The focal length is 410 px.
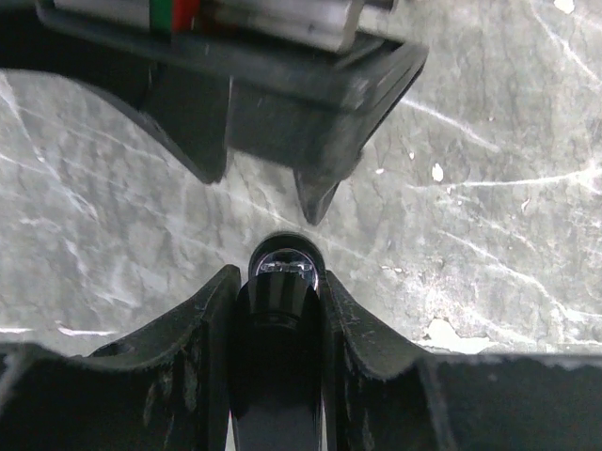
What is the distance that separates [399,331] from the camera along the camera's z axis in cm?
20.1

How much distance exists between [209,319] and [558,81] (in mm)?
207

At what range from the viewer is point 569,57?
20.3 centimetres

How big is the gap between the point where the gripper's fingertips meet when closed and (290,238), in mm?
44

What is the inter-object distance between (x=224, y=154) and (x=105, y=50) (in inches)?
3.28

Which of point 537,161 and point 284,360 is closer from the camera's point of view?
point 284,360

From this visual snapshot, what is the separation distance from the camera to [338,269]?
200 mm

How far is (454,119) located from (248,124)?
0.16 meters

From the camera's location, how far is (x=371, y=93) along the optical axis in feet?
0.21

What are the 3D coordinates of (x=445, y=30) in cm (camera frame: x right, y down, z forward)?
(7.2, -9.7, 20.1)

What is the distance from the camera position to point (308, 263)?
181 millimetres

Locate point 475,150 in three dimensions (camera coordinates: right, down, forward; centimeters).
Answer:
(8.7, -3.7, 20.2)

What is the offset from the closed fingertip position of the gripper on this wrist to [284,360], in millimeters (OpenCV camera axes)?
(3, 20, -35)

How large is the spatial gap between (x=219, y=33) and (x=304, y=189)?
0.263 feet

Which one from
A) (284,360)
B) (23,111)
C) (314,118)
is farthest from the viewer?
(23,111)

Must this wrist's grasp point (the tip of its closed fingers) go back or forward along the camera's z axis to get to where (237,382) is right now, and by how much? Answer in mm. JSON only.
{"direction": "back", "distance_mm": 31}

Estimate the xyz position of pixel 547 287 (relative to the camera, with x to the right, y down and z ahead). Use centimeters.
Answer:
(12.4, 3.1, 20.3)

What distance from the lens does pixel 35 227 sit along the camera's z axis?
0.643 ft

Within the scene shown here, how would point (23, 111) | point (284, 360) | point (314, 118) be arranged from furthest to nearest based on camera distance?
point (23, 111) → point (284, 360) → point (314, 118)

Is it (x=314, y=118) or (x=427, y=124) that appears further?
(x=427, y=124)

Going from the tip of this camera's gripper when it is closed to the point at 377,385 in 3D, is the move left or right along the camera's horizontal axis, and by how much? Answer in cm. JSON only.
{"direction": "right", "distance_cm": 1.7}

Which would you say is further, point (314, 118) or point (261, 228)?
point (261, 228)

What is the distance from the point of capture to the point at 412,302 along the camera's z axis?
20.1 cm

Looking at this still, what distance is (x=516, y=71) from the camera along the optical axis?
0.664ft

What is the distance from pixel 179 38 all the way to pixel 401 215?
0.15 m

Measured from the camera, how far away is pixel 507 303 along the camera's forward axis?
0.20 m
